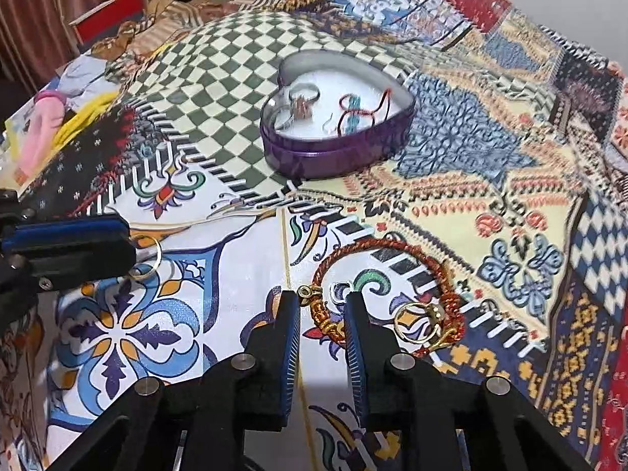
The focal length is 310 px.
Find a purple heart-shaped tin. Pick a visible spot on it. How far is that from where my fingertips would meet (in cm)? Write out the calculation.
Where the fingertips would meet: pixel (318, 311), depth ≈ 12.9 cm
Purple heart-shaped tin: pixel (326, 154), depth ≈ 17.6 cm
Ahead = object depth - fingertip depth = 17.6 - 12.9 = 4.7 cm
Right of the fingertips ≈ 0.5 cm
Down from the fingertips ≈ -7.7 cm
Distance = sqrt(ahead^2 + right^2 + down^2) = sqrt(4.7^2 + 0.5^2 + (-7.7)^2) = 9.0 cm
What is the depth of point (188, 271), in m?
0.125
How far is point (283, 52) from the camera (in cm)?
24.9
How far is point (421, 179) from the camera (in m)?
0.169
